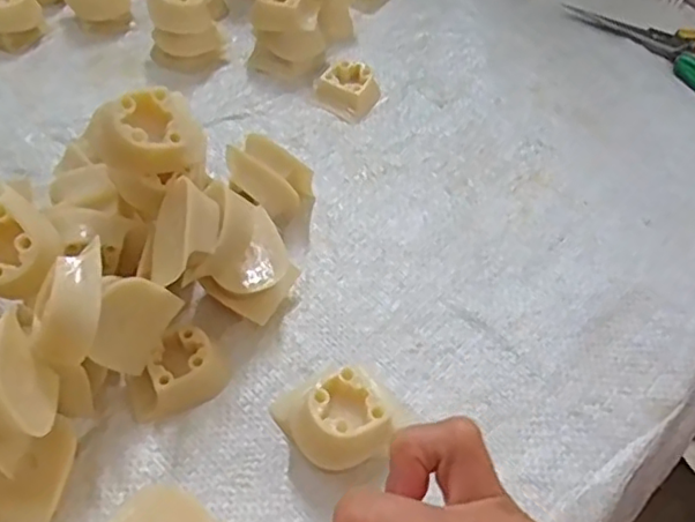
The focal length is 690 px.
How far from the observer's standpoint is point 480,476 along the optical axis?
0.20m

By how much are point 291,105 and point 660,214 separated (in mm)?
238

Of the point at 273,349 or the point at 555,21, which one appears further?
the point at 555,21

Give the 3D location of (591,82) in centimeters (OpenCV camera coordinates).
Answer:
(17.1, -12.5, 48.6)

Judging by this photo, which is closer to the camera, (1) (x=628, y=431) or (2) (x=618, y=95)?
(1) (x=628, y=431)

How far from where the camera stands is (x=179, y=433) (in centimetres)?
30.9

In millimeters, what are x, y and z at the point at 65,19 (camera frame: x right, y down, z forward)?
(-203, -174, 500)

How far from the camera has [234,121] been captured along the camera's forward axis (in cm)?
43.9

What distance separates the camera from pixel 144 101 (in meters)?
0.31

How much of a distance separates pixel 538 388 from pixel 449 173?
0.15 m

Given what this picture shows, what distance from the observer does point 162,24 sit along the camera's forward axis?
1.473 ft

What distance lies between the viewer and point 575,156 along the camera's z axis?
43.8cm

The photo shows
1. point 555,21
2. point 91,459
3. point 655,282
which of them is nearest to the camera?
point 91,459

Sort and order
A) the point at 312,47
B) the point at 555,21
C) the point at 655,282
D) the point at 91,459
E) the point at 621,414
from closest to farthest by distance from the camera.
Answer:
1. the point at 91,459
2. the point at 621,414
3. the point at 655,282
4. the point at 312,47
5. the point at 555,21

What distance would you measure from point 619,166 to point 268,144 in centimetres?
22.5

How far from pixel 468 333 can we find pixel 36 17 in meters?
0.37

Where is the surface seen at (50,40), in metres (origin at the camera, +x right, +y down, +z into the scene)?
(-0.208, -0.154, 0.485)

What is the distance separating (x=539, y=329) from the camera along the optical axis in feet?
1.17

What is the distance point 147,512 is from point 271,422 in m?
0.08

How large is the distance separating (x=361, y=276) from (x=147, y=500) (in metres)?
0.17

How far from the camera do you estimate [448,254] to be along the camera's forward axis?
0.38 meters

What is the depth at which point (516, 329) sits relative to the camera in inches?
13.95

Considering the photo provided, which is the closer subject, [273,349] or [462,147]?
[273,349]
